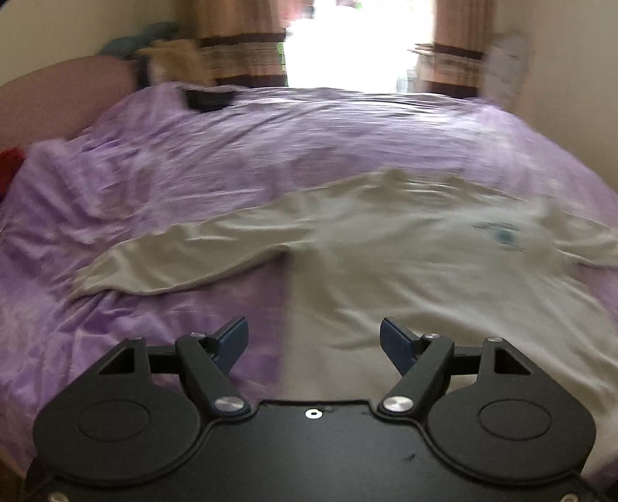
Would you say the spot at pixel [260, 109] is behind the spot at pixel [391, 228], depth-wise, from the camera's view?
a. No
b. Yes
b. Yes
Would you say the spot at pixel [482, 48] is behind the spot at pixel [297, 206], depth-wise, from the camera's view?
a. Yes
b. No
a. Yes
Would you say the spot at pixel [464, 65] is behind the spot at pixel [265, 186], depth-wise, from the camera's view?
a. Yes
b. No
a. Yes
